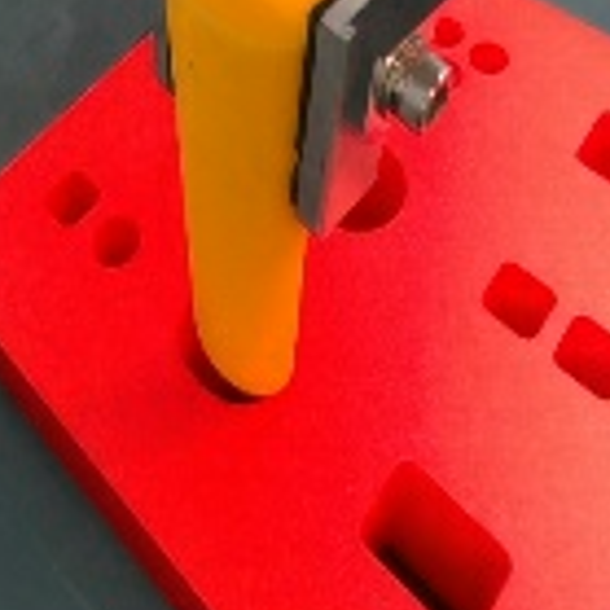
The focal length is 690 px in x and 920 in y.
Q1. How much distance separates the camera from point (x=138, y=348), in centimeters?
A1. I'd estimate 21.9 centimeters.

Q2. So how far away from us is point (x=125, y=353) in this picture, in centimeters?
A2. Approximately 21.8 centimeters.

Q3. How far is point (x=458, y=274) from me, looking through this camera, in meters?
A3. It's 0.235 meters away.

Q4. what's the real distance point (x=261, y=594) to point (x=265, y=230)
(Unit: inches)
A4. Just about 3.2 inches.

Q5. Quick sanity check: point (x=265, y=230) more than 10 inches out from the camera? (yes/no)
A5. No

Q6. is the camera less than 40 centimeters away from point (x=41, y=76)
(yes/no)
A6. Yes

